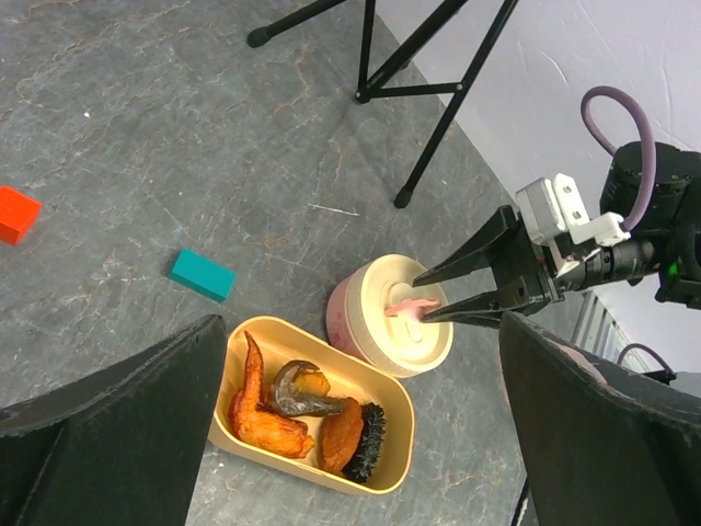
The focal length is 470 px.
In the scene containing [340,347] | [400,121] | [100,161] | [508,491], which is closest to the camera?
[100,161]

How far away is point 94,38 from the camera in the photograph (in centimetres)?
43.7

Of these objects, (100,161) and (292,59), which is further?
(292,59)

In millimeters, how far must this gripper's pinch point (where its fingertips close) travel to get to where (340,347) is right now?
302

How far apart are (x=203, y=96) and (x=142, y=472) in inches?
18.01

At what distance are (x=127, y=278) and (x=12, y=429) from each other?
0.328m

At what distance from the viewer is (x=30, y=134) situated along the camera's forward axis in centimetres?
36.9

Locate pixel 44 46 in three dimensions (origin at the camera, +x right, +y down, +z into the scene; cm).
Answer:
(-25.7, -18.2, 40.5)

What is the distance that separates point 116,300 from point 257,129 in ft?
0.797

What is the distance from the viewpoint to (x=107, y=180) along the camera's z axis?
392 mm

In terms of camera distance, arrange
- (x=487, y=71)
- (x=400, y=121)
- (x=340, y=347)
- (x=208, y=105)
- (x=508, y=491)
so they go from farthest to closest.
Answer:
(x=487, y=71), (x=400, y=121), (x=508, y=491), (x=208, y=105), (x=340, y=347)

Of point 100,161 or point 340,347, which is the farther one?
point 340,347

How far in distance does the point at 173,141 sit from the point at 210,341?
35.9 centimetres

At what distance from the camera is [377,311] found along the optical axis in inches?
16.99

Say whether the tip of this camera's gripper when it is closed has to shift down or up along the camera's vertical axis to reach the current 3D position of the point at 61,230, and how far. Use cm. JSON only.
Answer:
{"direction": "up", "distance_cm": 4.3}

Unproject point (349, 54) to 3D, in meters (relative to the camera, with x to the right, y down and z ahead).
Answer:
(0.000, -0.301, 0.682)

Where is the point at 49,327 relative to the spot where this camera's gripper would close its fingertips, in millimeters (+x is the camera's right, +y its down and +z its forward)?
(-207, 25, 178)

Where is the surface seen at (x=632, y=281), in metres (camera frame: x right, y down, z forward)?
(0.249, 0.016, 0.406)

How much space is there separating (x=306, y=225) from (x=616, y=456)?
1.446 feet

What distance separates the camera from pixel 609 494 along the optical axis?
0.262ft

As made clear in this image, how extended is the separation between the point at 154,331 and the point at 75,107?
20.0cm

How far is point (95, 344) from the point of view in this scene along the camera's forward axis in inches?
13.37

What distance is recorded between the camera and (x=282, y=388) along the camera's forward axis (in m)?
0.381

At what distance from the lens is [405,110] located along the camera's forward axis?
2.332 ft

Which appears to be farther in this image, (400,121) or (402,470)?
(400,121)

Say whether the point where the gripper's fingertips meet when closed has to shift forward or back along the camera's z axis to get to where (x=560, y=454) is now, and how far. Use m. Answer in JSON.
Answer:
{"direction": "back", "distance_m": 0.049}

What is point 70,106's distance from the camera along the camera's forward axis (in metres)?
0.398
